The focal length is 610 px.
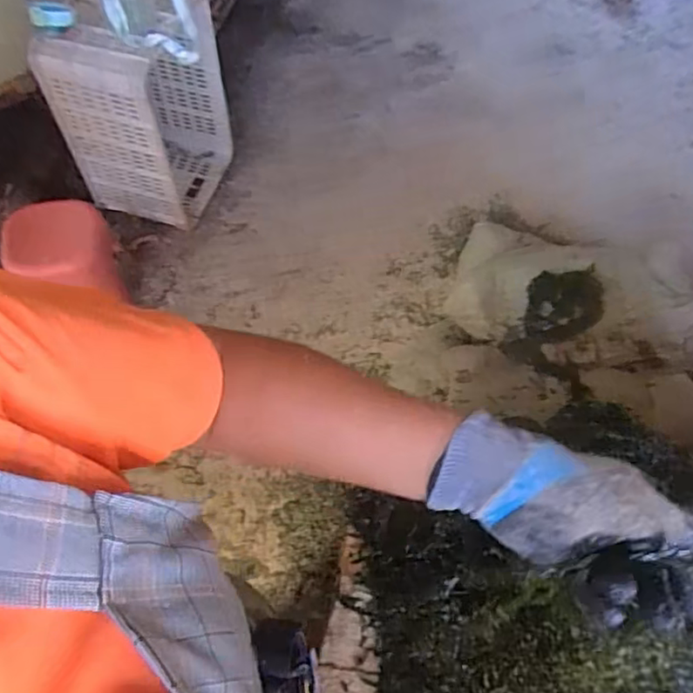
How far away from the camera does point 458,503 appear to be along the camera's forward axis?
358 millimetres

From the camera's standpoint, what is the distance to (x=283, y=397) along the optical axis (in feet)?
1.214

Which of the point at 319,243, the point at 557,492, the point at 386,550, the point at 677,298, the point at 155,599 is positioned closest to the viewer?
the point at 155,599

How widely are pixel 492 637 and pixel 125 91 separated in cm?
124.4

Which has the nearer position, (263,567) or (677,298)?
(263,567)

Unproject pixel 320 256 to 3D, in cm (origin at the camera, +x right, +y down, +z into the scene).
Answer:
(-7.2, -24.7, 171.1)

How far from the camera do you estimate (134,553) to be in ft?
0.789

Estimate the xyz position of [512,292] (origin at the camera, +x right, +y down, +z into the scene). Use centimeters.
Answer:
(39.1, -12.5, 143.4)

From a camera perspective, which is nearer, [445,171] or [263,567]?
[263,567]

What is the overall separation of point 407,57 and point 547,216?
73.8cm

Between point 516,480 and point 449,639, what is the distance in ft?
1.090

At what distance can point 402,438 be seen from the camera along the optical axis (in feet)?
1.180

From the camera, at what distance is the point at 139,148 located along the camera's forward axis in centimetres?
143.7

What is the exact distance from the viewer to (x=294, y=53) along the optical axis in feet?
6.859

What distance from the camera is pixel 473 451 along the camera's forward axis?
347 millimetres

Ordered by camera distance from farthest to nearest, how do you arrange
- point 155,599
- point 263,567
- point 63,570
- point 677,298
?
point 677,298, point 263,567, point 155,599, point 63,570

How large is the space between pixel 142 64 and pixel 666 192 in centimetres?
161.5

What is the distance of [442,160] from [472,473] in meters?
1.830

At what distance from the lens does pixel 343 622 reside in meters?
0.629

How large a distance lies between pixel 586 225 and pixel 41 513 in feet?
6.485

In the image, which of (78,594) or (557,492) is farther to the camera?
(557,492)

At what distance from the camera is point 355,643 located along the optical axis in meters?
0.621

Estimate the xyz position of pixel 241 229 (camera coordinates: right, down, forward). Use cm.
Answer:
(-29.6, -32.5, 173.4)
